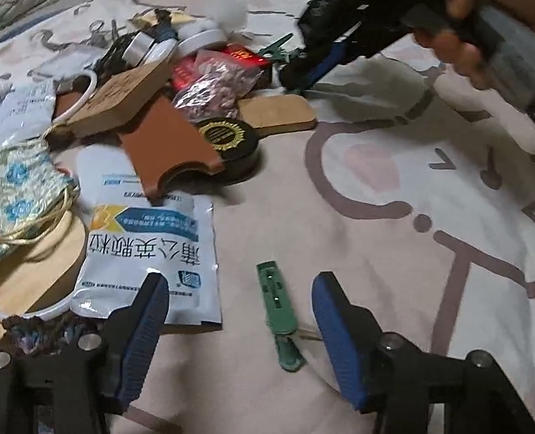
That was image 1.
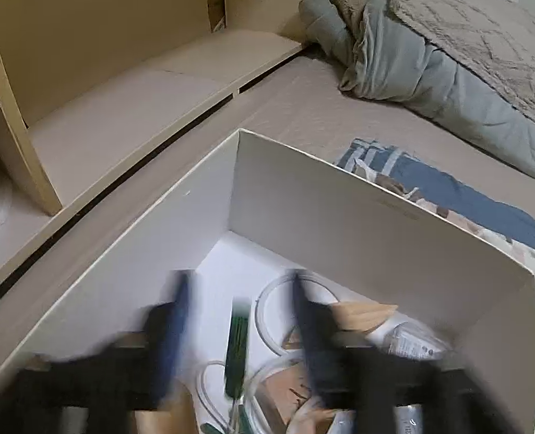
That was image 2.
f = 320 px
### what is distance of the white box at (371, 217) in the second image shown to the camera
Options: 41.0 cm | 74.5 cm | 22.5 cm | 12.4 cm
22.5 cm

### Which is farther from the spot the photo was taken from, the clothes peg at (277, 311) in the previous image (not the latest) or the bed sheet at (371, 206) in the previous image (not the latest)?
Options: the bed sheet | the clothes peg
the bed sheet

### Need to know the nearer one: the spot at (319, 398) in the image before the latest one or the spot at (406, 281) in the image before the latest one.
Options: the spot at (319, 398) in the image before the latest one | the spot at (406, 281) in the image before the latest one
the spot at (319, 398) in the image before the latest one

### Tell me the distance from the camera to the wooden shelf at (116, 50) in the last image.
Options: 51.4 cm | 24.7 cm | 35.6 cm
51.4 cm

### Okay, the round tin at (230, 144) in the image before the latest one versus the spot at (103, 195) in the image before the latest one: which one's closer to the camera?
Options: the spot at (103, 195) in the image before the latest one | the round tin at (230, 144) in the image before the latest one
the spot at (103, 195) in the image before the latest one

